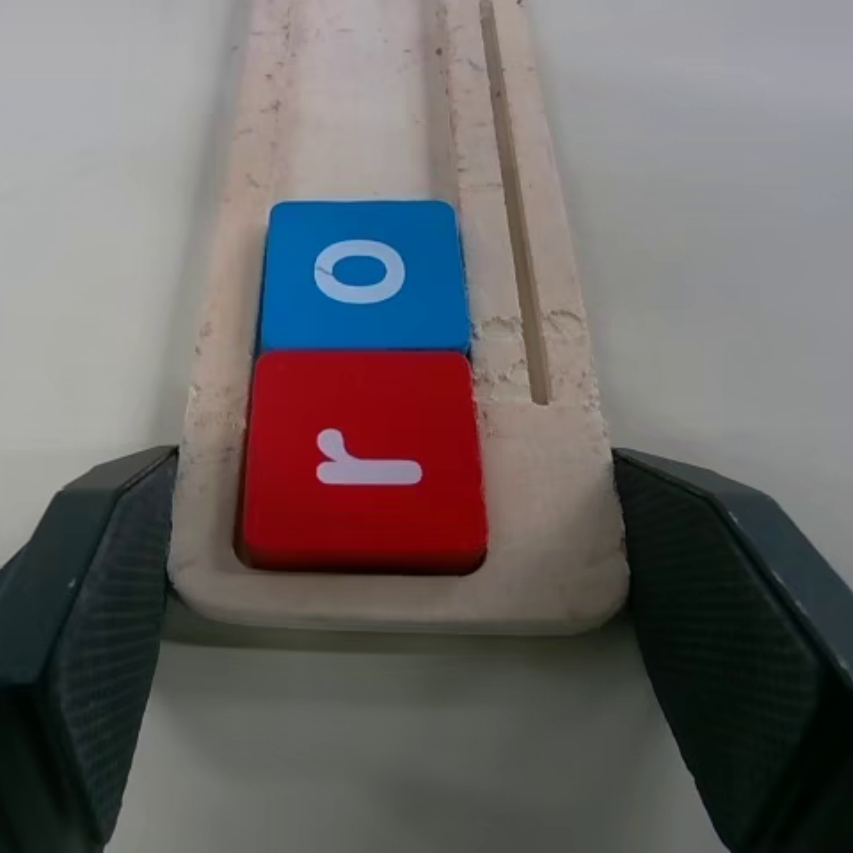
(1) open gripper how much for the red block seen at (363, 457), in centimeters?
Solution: 3.0
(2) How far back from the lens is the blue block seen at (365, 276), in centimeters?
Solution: 10.7
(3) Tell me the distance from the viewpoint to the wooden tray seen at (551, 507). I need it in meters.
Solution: 0.093
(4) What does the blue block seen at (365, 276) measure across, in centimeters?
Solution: 3.0
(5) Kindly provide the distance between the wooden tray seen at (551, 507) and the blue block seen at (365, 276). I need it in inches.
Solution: 1.7
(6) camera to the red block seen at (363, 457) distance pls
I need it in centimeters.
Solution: 9.1
